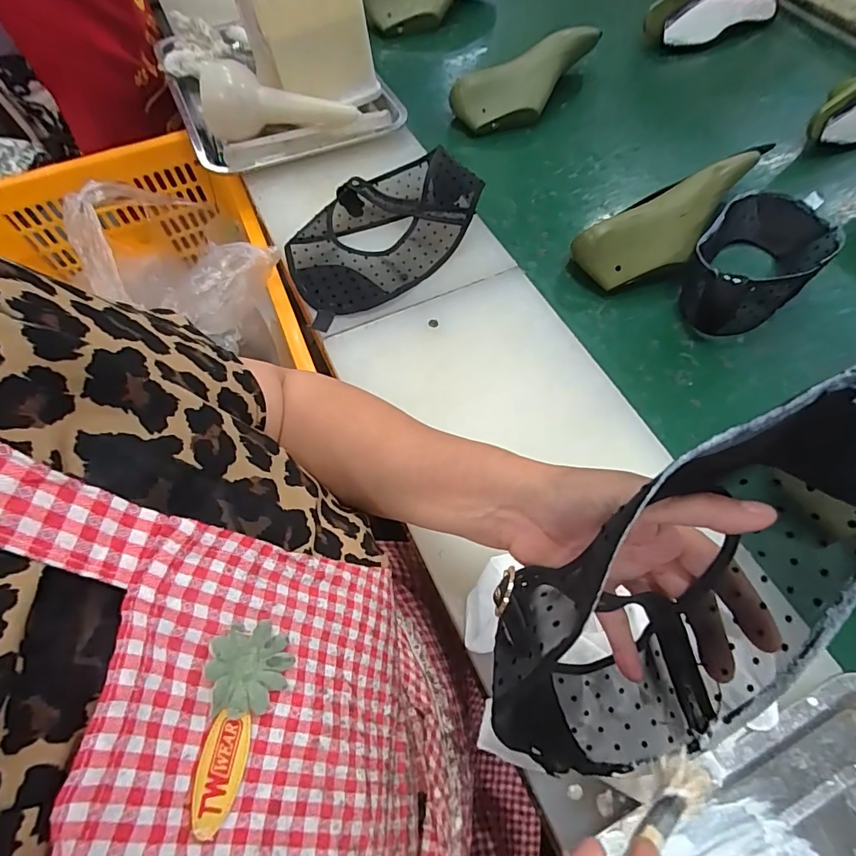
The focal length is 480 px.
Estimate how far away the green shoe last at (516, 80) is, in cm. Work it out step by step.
Edge pixels: (450, 106), (601, 34)
Real size ≈ 26.7 cm
Size in pixels = √((601 − 450)² + (106 − 34)²) = 167 px
Distance from the camera = focal length × real size ÷ size in pixels = 480 × 26.7 ÷ 167 = 76.7 cm
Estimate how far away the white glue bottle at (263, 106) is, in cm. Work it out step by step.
Edge pixels: (202, 112), (360, 112)
Real size ≈ 21.2 cm
Size in pixels = 360 − 202 = 158 px
Distance from the camera = focal length × real size ÷ size in pixels = 480 × 21.2 ÷ 158 = 64.4 cm
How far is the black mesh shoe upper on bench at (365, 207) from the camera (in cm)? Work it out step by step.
Edge pixels: (291, 278), (484, 183)
Real size ≈ 25.1 cm
Size in pixels = √((484 − 291)² + (278 − 183)²) = 215 px
Distance from the camera = focal length × real size ÷ size in pixels = 480 × 25.1 ÷ 215 = 56.0 cm
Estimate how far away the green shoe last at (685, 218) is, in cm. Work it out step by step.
Edge pixels: (570, 250), (775, 145)
Real size ≈ 28.8 cm
Size in pixels = √((775 − 570)² + (250 − 145)²) = 230 px
Distance from the camera = focal length × real size ÷ size in pixels = 480 × 28.8 ÷ 230 = 60.1 cm
